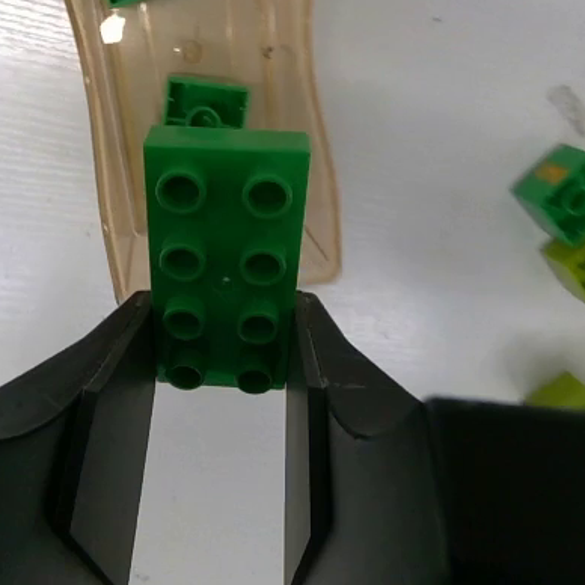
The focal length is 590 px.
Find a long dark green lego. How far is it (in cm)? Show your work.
Location: (198, 101)
Endpoints: (166, 99), (247, 105)
Span in pixels = sqrt((247 - 166)**2 + (105 - 99)**2) = 81 px
Physical span ~ 3.1 cm
Depth = focal length * physical span / span in pixels = 590 * 3.1 / 81 = 22.6 cm
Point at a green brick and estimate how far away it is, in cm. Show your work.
Location: (225, 187)
Endpoints: (149, 255), (297, 264)
Span in pixels = sqrt((297 - 149)**2 + (264 - 255)**2) = 148 px
Physical span ~ 3.0 cm
Depth = focal length * physical span / span in pixels = 590 * 3.0 / 148 = 12.0 cm
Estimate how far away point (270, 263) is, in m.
0.121
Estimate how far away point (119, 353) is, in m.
0.106
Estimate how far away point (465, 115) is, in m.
0.264
